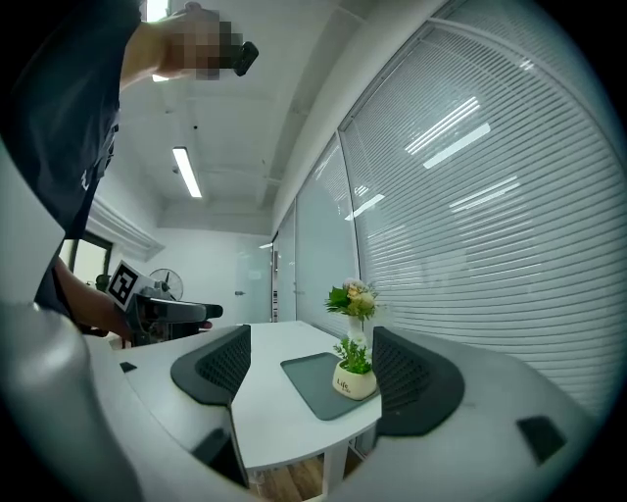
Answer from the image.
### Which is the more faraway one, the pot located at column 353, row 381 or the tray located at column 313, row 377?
The tray is the more distant one.

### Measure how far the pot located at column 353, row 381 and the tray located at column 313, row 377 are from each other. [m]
About 0.16 m, straight-line.

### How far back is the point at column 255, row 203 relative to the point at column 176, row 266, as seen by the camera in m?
The point at column 255, row 203 is 0.83 m farther back.

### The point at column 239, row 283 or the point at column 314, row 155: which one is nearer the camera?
Looks like the point at column 314, row 155.

